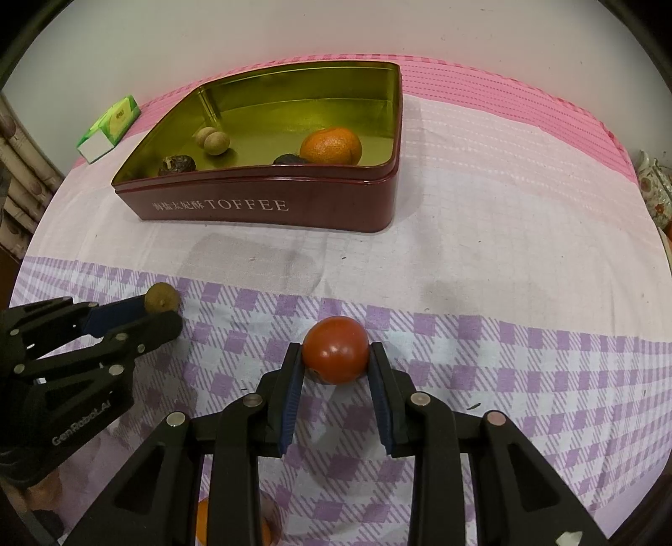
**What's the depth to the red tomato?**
The scene depth at the red tomato is 4.1 in.

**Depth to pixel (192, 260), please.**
Looking through the camera, pixel (192, 260) is about 6.4 in away.

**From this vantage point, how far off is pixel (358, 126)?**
Seen from the camera, pixel (358, 126) lies at a depth of 7.9 in.

